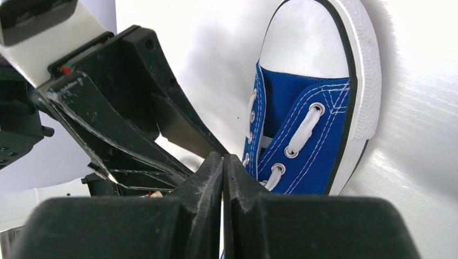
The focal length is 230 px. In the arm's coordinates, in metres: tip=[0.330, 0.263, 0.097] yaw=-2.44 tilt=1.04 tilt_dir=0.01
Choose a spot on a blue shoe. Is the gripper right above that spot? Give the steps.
Blue shoe: at (308, 108)
Going straight down, the gripper lands at: (267, 144)
Offset right in the picture ≈ 0.026 m
Offset up in the picture ≈ 0.031 m
Picture right, in the arm's axes = (cos(yaw), sin(yaw)) = (cos(-2.44), sin(-2.44)) = (-0.764, -0.645)
Picture up, in the arm's axes = (-sin(yaw), cos(yaw)) = (0.645, -0.764)
Move = offset right × picture right + offset up × picture up = 0.026 × (-0.764, -0.645) + 0.031 × (0.645, -0.764) = (0.000, -0.040) m
New position = tip + move = (0.330, 0.263) + (0.000, -0.040) = (0.330, 0.223) m
Length of the move = √(0.000² + (-0.040)²) = 0.040 m
Lined up (within 0.02 m)? 0.040 ≥ 0.02, so no
